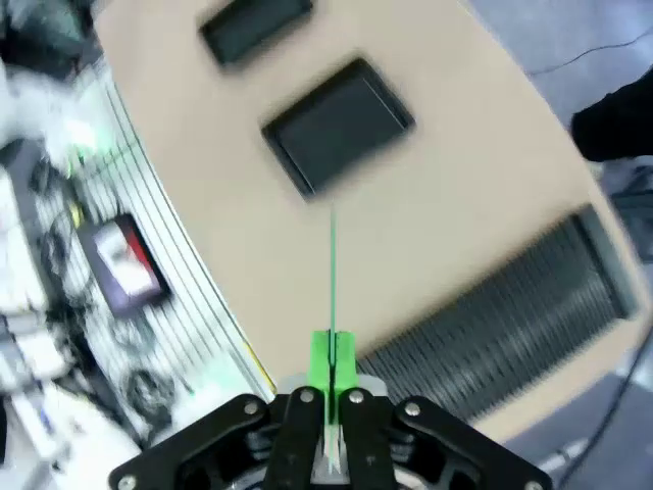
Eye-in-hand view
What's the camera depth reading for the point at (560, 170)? around 45.0 centimetres
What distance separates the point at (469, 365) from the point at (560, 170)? around 31.4 centimetres
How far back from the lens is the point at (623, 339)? around 42.7 centimetres
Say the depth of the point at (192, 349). around 75.9 centimetres
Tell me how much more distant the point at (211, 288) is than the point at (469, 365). around 25.9 centimetres
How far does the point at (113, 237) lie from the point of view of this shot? around 72.6 centimetres
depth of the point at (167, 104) around 58.5 centimetres
